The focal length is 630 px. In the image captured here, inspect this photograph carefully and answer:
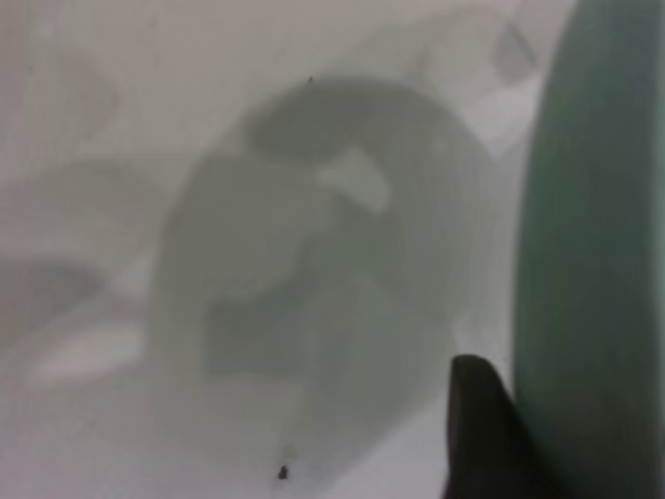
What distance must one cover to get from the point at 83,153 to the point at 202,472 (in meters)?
0.110

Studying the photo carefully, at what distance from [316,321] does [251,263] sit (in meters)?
0.034

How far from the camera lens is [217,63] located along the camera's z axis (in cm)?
22.9

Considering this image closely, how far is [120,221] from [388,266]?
0.107m

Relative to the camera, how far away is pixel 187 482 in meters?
0.208

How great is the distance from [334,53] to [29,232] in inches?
5.28

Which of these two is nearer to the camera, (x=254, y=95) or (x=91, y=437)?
(x=91, y=437)

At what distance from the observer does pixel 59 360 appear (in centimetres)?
19.1

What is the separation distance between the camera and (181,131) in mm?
219

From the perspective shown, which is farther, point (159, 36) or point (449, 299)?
point (449, 299)

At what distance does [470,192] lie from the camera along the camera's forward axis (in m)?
0.290

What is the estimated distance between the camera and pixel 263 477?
22.2cm

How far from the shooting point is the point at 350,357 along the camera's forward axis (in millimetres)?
246

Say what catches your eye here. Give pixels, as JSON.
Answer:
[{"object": "plate", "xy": [603, 260]}]

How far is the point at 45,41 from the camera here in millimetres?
199

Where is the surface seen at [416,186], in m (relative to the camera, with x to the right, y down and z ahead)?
(0.033, -0.030, 0.272)

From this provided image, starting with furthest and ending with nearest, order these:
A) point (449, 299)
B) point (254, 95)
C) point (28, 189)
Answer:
point (449, 299) → point (254, 95) → point (28, 189)

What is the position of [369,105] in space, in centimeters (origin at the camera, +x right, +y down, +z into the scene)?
(1.2, -6.3, 26.3)
